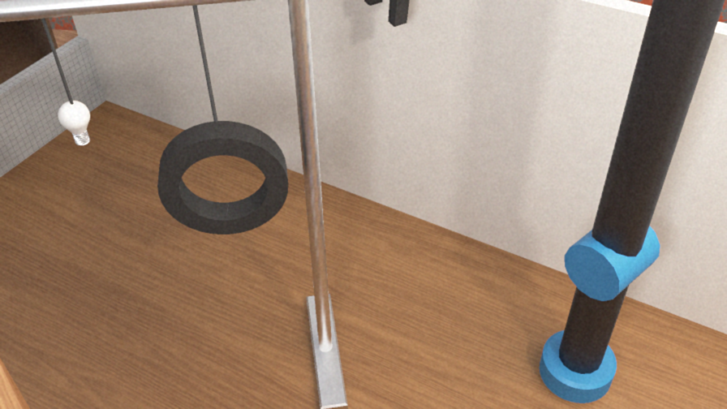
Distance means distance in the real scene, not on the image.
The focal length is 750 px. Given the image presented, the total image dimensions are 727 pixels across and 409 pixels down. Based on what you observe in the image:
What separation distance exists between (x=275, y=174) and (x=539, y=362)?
40.4 centimetres

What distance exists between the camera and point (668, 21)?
0.533 meters

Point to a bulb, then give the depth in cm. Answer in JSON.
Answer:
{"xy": [75, 120], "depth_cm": 60.3}

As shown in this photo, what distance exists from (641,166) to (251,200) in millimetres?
341

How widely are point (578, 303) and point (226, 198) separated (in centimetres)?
53.5

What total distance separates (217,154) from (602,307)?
400mm

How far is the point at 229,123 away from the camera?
2.089 feet

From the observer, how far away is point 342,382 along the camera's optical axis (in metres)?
0.841

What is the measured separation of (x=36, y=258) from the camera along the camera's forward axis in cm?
100.0

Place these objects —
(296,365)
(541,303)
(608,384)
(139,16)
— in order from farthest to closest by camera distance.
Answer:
(139,16) > (541,303) > (296,365) > (608,384)

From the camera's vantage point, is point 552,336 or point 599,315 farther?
point 552,336

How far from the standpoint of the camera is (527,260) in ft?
3.235

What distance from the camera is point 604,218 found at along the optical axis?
2.215ft

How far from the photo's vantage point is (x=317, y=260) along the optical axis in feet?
2.503

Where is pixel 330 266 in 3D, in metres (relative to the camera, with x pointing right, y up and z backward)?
(-0.043, -0.081, -0.983)

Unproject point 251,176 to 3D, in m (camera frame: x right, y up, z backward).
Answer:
(-0.166, 0.041, -1.115)

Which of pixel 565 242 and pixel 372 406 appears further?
pixel 565 242

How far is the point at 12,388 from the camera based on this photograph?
1.210 feet
